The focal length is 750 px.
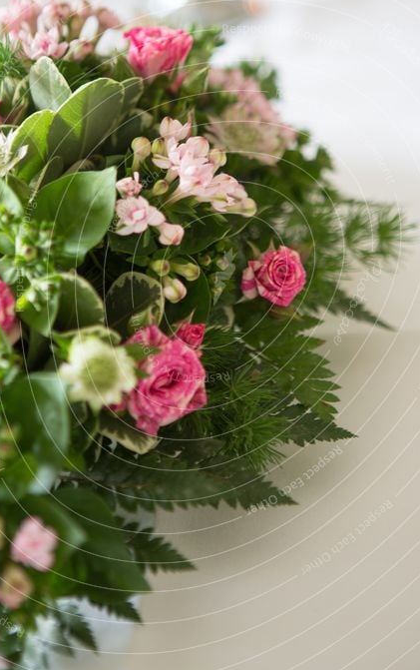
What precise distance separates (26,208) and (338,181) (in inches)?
11.5

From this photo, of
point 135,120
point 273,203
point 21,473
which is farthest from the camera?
point 273,203

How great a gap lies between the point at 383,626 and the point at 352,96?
1.15 feet

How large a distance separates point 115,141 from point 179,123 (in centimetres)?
3

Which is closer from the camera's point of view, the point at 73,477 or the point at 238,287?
the point at 73,477

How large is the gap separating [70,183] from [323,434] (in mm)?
185

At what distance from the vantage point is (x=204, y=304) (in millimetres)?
329

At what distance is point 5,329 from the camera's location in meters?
0.27

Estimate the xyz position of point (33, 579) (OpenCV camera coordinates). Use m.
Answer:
(-0.07, 0.10, 0.30)

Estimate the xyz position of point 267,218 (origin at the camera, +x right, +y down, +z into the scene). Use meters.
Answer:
(0.03, -0.06, 0.41)

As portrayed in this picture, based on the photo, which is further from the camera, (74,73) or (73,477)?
(74,73)

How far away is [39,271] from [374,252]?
0.88 ft

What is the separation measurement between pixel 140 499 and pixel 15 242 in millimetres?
120

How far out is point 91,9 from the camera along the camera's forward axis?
398 millimetres

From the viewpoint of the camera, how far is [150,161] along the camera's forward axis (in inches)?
12.8

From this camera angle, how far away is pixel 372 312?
1.52 ft

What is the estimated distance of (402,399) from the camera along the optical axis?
0.43 metres

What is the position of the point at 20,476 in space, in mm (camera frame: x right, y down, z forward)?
(-70, 53, 283)

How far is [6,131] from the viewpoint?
0.34m

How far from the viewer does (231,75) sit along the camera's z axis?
48cm

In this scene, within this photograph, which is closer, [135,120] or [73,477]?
[73,477]

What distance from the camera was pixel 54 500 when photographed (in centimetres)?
29

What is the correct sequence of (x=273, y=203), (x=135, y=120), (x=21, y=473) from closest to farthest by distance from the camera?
(x=21, y=473), (x=135, y=120), (x=273, y=203)
